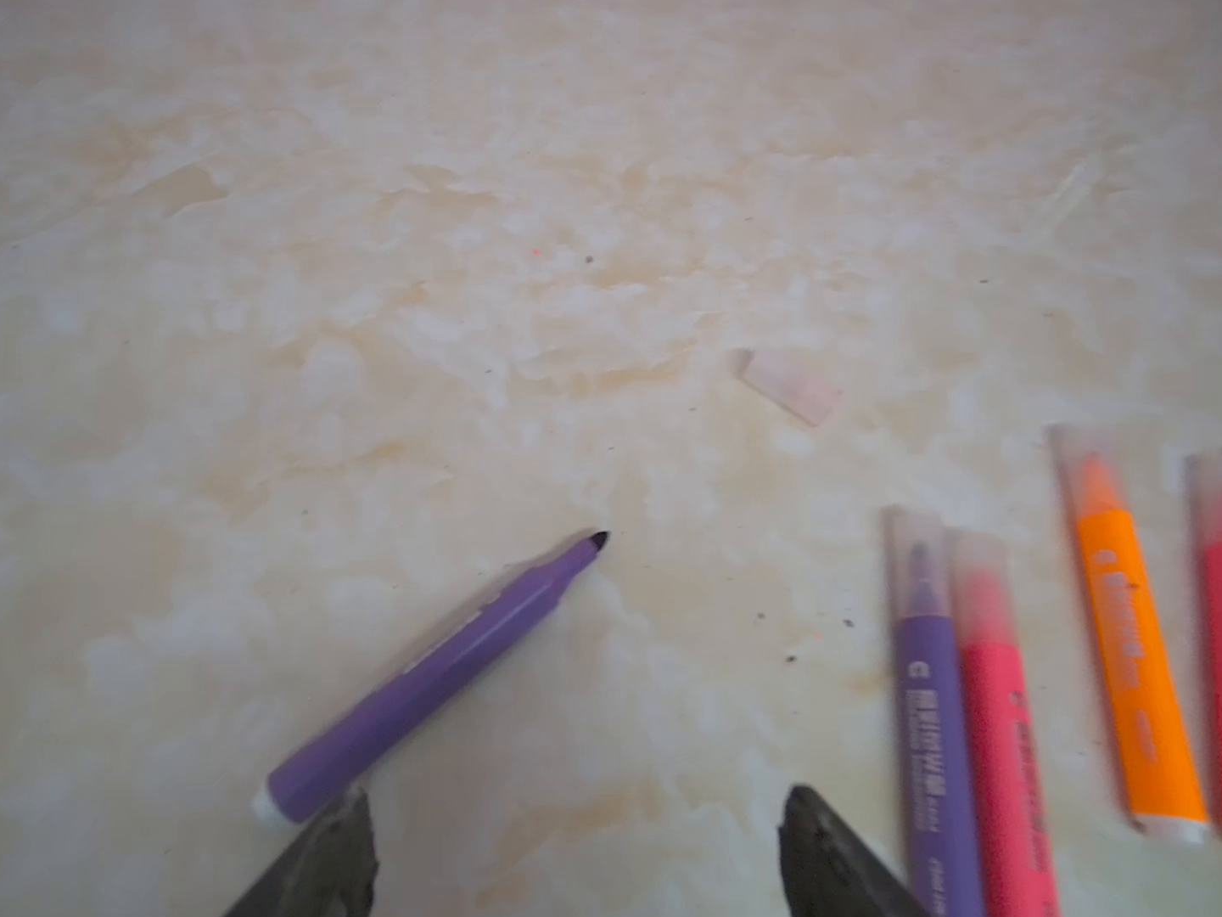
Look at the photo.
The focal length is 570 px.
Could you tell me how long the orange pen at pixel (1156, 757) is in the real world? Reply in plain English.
I'd guess 5.4 inches.

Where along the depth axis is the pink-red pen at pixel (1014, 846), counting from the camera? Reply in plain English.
Its depth is about 6.2 inches.

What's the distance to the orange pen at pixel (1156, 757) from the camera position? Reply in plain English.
Close to 6.6 inches.

